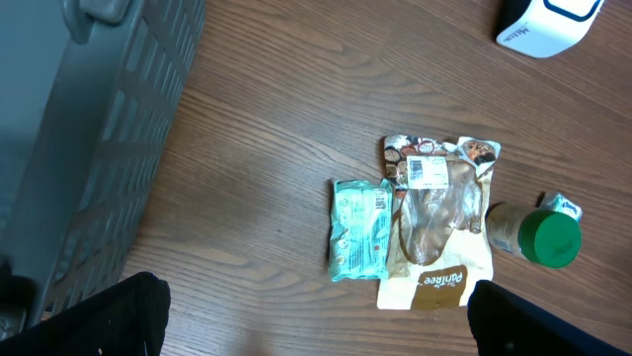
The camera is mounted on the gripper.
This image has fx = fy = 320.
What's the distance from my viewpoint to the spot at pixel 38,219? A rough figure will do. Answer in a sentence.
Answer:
Its depth is about 5 in.
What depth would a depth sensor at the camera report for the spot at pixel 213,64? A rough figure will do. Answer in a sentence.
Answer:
That's 14 in.
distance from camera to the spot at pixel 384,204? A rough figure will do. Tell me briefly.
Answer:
Estimated at 15 in.
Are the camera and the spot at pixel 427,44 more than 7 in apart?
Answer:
yes
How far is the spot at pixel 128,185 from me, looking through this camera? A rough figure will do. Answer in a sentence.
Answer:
I'd say 9 in.
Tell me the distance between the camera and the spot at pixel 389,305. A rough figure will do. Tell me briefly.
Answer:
About 16 in from the camera.
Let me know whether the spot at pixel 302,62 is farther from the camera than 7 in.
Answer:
yes
